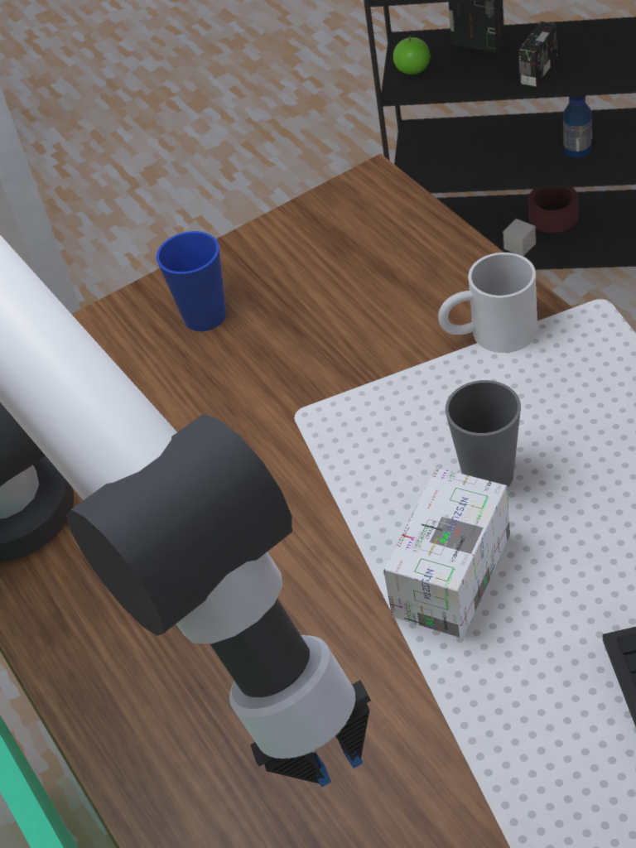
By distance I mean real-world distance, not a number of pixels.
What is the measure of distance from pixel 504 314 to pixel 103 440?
63.1 centimetres

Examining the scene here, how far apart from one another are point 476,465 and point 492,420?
55 millimetres

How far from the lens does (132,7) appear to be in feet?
11.856

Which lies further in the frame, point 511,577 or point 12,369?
point 511,577

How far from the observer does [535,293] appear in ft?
4.681

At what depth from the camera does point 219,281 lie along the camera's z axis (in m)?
1.506

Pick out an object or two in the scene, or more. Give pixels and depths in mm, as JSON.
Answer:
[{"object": "box", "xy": [448, 551], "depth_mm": 1206}, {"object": "mug", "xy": [498, 314], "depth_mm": 1417}]

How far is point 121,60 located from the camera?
345.1 cm

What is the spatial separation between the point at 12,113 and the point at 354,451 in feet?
7.374

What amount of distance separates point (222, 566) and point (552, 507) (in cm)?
52.3

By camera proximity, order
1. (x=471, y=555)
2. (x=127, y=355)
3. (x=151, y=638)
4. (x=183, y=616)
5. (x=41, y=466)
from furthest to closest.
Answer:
(x=127, y=355)
(x=41, y=466)
(x=151, y=638)
(x=471, y=555)
(x=183, y=616)

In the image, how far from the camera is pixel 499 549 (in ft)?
4.187

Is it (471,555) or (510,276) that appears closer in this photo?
(471,555)

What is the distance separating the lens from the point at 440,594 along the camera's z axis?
1193 millimetres

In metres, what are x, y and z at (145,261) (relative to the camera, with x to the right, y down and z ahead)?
(-0.359, -0.339, 2.926)

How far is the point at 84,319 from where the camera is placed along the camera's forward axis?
1583mm

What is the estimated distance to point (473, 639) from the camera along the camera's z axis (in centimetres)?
122.9

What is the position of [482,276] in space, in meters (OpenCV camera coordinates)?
(0.170, -0.153, 1.455)
